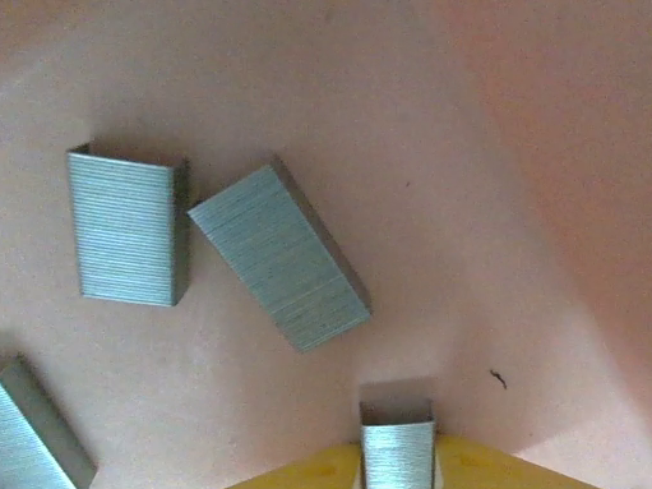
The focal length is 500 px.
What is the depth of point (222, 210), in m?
0.062
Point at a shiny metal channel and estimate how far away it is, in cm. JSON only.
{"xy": [130, 222], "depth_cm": 6.2}
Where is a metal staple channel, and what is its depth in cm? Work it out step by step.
Pixel: (260, 222)
Edges: (233, 185), (333, 335)
Span in pixels = sqrt((333 - 233)^2 + (335 - 185)^2) = 180 px
Actual span: about 2.5 cm
Distance = focal length * actual span / span in pixels = 500 * 2.5 / 180 = 6.9 cm
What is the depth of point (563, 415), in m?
0.090
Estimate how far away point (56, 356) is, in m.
0.075
